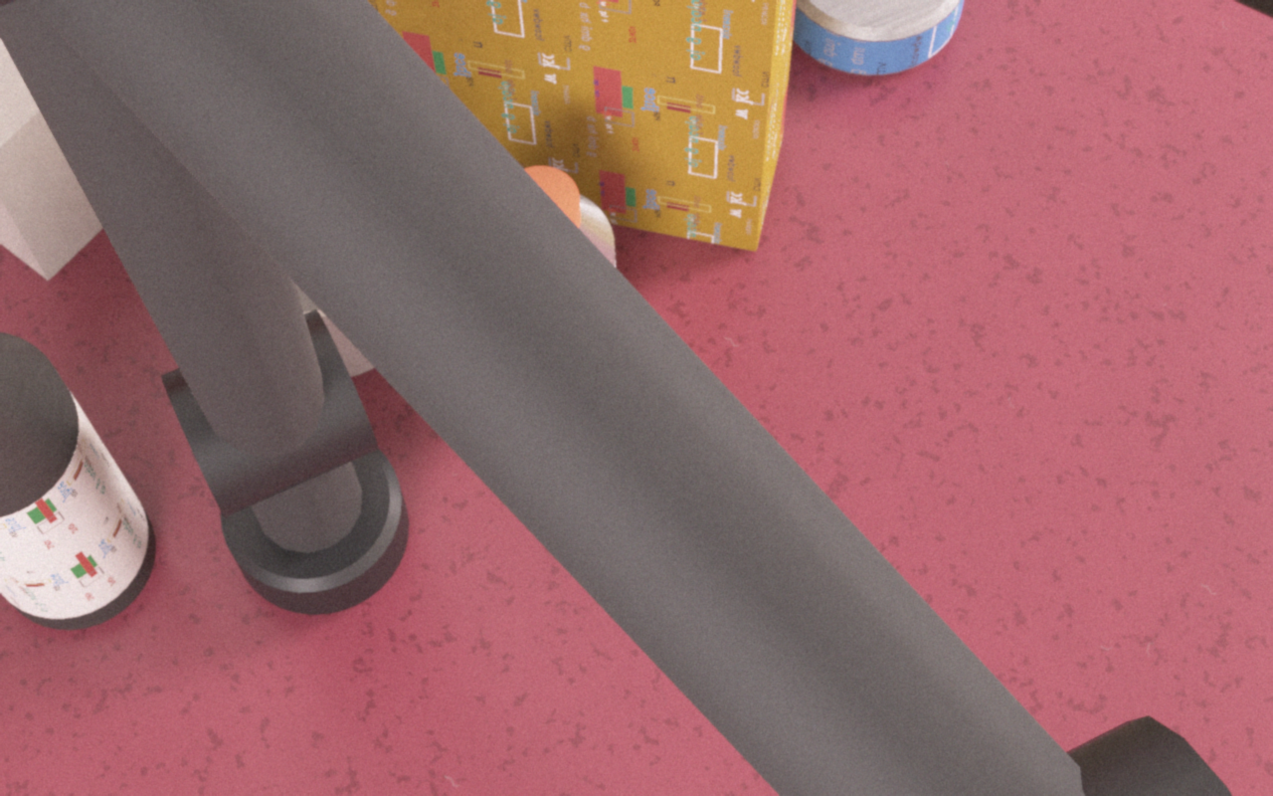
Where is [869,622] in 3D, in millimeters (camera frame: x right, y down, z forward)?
(39, 37, 335)

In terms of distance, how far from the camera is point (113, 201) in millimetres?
458

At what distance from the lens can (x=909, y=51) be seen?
2.959 ft

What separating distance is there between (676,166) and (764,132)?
0.168ft

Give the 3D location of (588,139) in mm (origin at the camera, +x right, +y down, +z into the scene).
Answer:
(-20, -106, 829)

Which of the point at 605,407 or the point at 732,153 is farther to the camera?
the point at 732,153

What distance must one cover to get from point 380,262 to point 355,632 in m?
0.51

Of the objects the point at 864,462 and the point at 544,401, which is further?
the point at 864,462

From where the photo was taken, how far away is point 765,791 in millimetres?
782

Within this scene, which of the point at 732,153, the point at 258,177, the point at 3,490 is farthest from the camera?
the point at 732,153

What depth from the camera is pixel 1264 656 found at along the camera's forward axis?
80.2cm

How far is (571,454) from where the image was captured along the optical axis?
328 millimetres

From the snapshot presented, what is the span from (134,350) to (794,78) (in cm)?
31.7

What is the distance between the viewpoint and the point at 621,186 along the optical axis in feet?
2.81

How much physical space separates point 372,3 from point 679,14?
0.405 feet

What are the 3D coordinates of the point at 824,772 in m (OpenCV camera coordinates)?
(0.031, 0.062, 0.336)

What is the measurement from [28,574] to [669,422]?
487mm

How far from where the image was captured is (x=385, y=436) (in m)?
0.85

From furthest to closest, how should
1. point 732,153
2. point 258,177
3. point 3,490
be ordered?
point 732,153, point 3,490, point 258,177

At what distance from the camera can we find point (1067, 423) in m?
0.85

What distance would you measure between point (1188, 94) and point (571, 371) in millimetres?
654

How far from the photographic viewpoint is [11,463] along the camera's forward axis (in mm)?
685
